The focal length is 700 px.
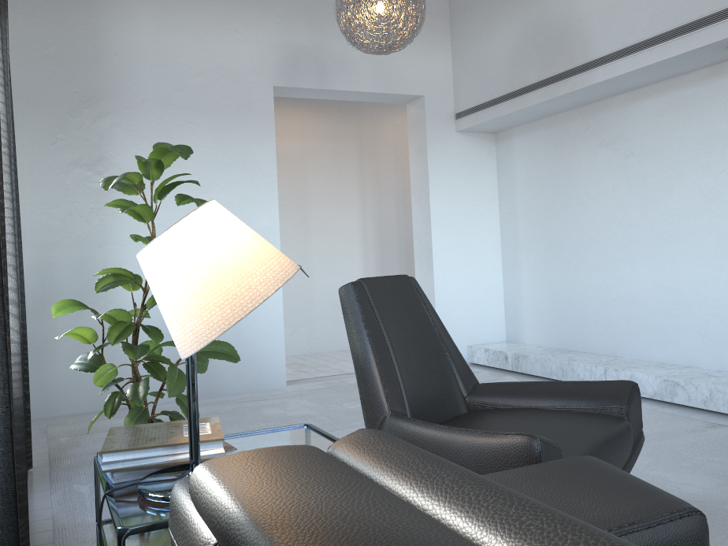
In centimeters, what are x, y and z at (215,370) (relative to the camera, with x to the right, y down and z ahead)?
(-102, 67, 482)

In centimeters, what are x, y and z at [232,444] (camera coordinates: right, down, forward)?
(-35, 45, 186)

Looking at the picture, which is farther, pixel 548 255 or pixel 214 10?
pixel 548 255

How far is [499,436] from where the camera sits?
1.71m

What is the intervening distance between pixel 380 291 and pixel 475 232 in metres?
3.54

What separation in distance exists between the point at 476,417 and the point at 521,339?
138 inches

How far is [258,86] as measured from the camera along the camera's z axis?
4.95 metres

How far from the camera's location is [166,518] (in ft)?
4.32

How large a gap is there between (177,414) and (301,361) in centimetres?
387

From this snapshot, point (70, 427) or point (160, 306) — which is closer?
point (160, 306)

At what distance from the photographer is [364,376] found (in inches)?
84.5

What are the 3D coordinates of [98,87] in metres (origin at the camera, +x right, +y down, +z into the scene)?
(-1.73, -1.21, 4.49)

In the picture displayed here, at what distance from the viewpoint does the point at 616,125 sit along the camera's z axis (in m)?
4.61

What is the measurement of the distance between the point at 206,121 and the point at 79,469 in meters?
2.54

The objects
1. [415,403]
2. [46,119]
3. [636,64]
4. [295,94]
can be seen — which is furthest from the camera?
[295,94]

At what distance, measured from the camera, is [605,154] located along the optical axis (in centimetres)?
471

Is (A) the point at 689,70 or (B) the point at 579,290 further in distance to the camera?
(B) the point at 579,290

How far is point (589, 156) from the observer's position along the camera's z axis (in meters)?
4.85

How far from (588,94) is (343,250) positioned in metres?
3.11

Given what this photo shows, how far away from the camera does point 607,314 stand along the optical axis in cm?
480

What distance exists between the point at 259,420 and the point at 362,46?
2.17 m

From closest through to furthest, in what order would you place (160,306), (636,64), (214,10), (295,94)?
(160,306), (636,64), (214,10), (295,94)

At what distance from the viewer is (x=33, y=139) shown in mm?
4327
